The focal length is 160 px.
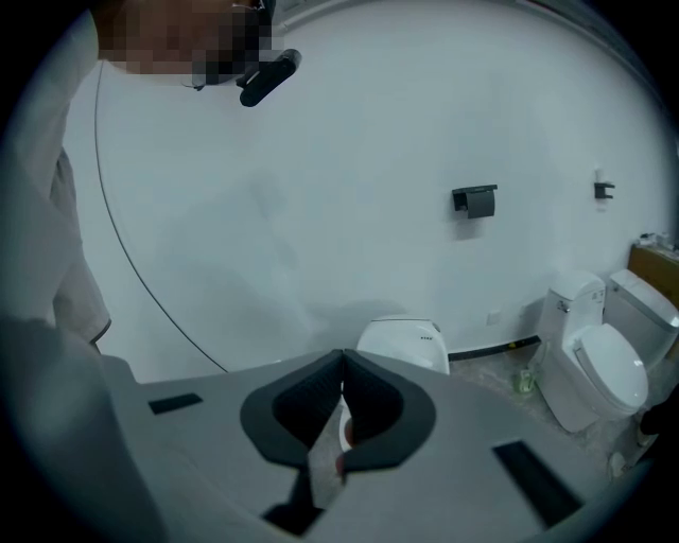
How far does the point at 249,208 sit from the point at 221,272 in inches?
17.05

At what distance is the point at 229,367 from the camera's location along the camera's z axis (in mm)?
557

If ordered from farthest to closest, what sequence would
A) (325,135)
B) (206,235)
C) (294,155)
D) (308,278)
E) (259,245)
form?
(308,278) → (259,245) → (294,155) → (325,135) → (206,235)

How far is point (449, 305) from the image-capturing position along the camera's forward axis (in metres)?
0.801

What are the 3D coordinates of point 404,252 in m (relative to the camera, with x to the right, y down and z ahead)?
(0.301, -0.097, 0.767)

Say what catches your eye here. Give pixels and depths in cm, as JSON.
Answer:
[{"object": "paper holder", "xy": [473, 199], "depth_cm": 51.1}]

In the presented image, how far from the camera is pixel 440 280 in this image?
0.765 meters

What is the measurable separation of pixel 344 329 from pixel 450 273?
74.8 cm

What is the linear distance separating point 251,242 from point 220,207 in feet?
0.808

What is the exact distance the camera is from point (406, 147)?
57.8cm

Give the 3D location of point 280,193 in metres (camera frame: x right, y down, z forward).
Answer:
(-0.356, -0.443, 0.813)

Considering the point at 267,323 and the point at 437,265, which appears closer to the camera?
the point at 437,265

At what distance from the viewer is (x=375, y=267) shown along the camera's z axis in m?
0.841

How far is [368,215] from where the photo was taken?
2.444ft

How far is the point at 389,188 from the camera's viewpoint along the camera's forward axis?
0.669m

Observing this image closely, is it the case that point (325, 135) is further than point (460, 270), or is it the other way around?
point (460, 270)

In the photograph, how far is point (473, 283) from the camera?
2.353ft

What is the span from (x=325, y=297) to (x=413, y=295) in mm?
529
